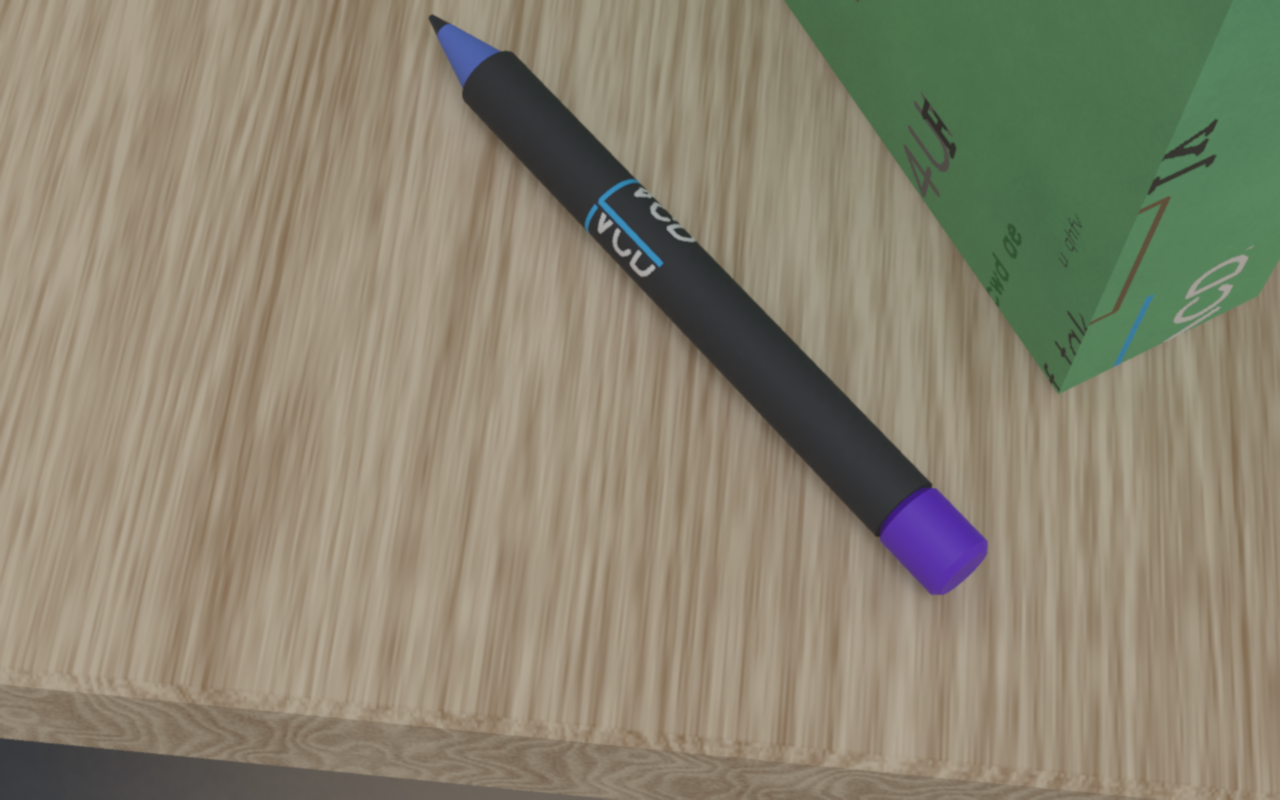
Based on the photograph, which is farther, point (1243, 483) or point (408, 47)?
point (408, 47)

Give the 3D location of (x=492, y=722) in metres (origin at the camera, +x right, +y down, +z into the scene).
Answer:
(-0.019, 0.042, 0.265)

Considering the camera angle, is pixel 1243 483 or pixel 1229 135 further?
pixel 1243 483

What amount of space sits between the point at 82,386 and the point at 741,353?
0.093 m

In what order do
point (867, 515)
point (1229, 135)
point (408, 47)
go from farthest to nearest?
1. point (408, 47)
2. point (867, 515)
3. point (1229, 135)

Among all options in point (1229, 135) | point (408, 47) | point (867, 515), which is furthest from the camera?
point (408, 47)

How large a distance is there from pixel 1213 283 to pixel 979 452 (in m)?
0.040

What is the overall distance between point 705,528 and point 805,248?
4.8cm

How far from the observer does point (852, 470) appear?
0.271 meters

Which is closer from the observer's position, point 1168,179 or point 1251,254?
point 1168,179

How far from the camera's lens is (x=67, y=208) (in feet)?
0.979

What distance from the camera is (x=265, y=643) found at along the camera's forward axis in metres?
0.268

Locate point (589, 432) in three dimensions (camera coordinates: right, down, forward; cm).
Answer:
(-0.7, 0.5, 28.3)

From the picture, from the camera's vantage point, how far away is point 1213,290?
0.281m

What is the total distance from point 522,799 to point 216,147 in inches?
30.94

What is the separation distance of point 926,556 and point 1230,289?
61 millimetres

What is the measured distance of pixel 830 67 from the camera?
0.312 metres

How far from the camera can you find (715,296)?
28.1 centimetres

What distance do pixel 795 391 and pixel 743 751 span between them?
0.161ft

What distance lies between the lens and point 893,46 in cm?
28.7

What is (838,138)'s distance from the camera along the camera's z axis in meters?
0.306

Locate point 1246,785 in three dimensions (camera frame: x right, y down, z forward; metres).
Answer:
(0.079, 0.050, 0.262)

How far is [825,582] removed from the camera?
0.273m
